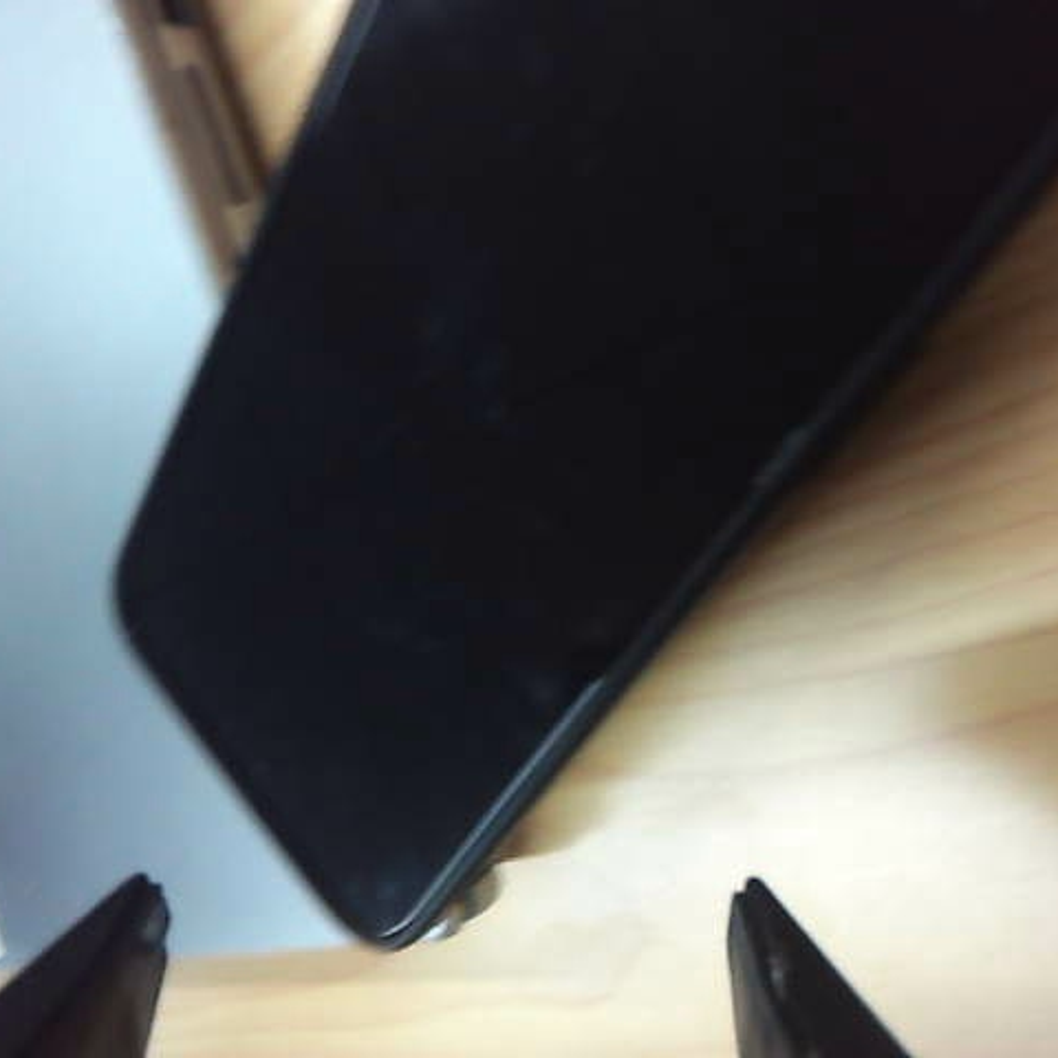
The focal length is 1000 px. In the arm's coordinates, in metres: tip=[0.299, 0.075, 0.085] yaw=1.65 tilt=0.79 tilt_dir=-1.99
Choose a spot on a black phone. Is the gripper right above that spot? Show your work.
Black phone: pixel (591, 258)
Where the gripper would land: (746, 748)
Offset right in the image ≈ -0.013 m
Offset up in the image ≈ 0.063 m
Image right, in the arm's axes = (cos(yaw), sin(yaw)) = (cos(1.65), sin(1.65)) = (-0.079, 0.997)
Image up, in the arm's axes = (-sin(yaw), cos(yaw)) = (-0.997, -0.079)
Move = offset right * image right + offset up * image up = -0.013 * (-0.079, 0.997) + 0.063 * (-0.997, -0.079) = (-0.062, -0.018) m
New position = tip + move = (0.299, 0.075) + (-0.062, -0.018) = (0.237, 0.057) m
Distance to move = sqrt((-0.062)^2 + (-0.018)^2) = 0.065 m
Lined up (within 0.02 m)? 0.065 >= 0.02, so no
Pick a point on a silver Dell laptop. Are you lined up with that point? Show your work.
Silver Dell laptop: pixel (29, 298)
Where the gripper would land: (746, 748)
Offset right in the image ≈ -0.154 m
Offset up in the image ≈ 0.058 m
Image right, in the arm's axes = (cos(yaw), sin(yaw)) = (cos(1.65), sin(1.65)) = (-0.079, 0.997)
Image up, in the arm's axes = (-sin(yaw), cos(yaw)) = (-0.997, -0.079)
Move = offset right * image right + offset up * image up = -0.154 * (-0.079, 0.997) + 0.058 * (-0.997, -0.079) = (-0.046, -0.158) m
New position = tip + move = (0.299, 0.075) + (-0.046, -0.158) = (0.253, -0.083) m
Distance to move = sqrt((-0.046)^2 + (-0.158)^2) = 0.165 m
Lined up (within 0.02 m)? 0.165 >= 0.02, so no
